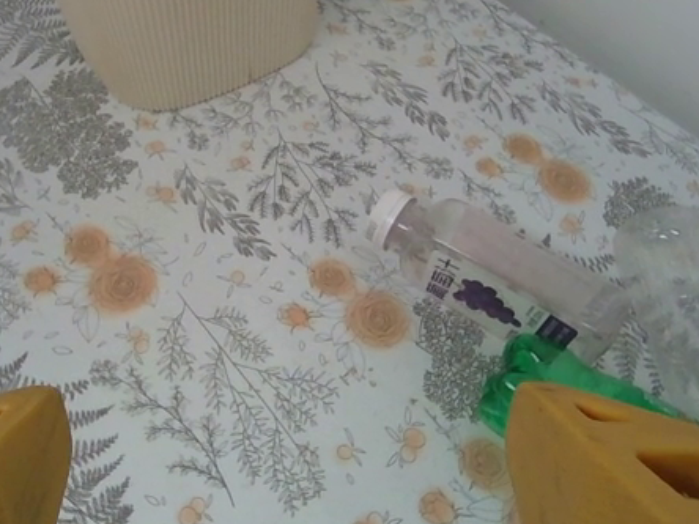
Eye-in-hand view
<question>Moving sideways, through which edge could the green bottle near (532,357) leave the frame after the shorter trip: right or left?
Options: right | left</question>
<answer>right</answer>
<question>To line up the gripper with the green bottle near (532,357), which way, left or right, should the green bottle near (532,357) be moved in the camera's view?
Options: left | right</question>
<answer>left</answer>
